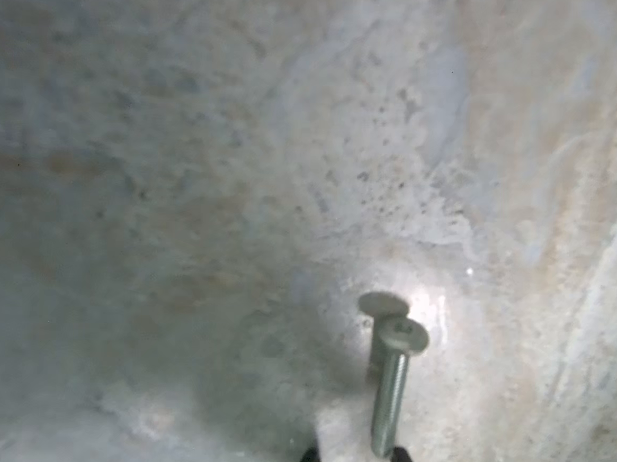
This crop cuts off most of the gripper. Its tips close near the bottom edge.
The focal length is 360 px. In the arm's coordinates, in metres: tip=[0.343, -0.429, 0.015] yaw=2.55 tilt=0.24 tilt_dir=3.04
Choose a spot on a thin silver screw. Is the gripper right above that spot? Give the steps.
Thin silver screw: pixel (401, 336)
Where the gripper would land: (355, 447)
Gap right in the image ≈ 0.010 m
Gap up in the image ≈ 0.036 m
Image right, in the arm's axes = (cos(yaw), sin(yaw)) = (cos(2.55), sin(2.55)) = (-0.830, 0.558)
Image up, in the arm's axes = (-sin(yaw), cos(yaw)) = (-0.558, -0.830)
Move = gap right × image right + gap up × image up = 0.010 × (-0.830, 0.558) + 0.036 × (-0.558, -0.830) = (-0.028, -0.024) m
Goal = tip + move = (0.343, -0.429) + (-0.028, -0.024) = (0.315, -0.453) m
Length of the move = √((-0.028)² + (-0.024)²) = 0.037 m
Lined up (within 0.02 m)? 0.037 ≥ 0.02, so no
